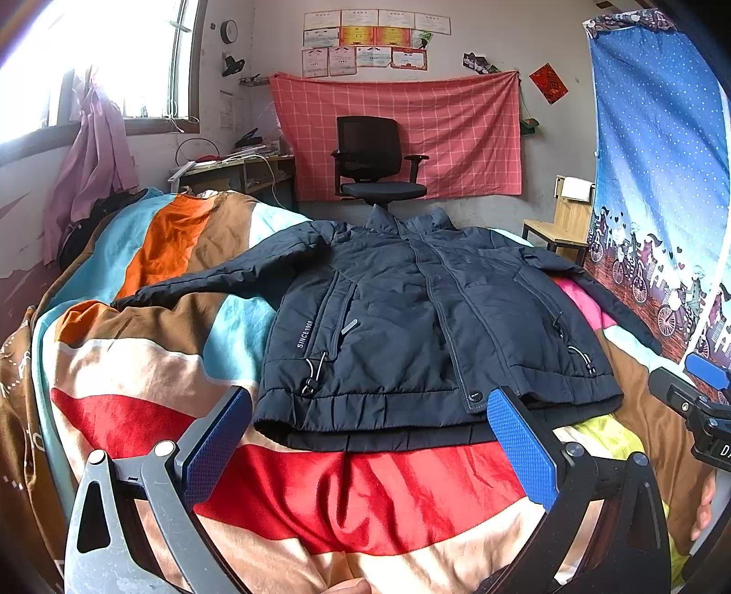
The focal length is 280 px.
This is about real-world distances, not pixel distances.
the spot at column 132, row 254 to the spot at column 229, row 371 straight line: 46.9 centimeters
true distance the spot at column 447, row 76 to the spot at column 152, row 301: 234.6 centimeters
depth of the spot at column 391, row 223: 75.3 centimeters
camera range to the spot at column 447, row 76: 154.3 centimeters
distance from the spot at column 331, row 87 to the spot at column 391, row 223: 159.2 centimeters
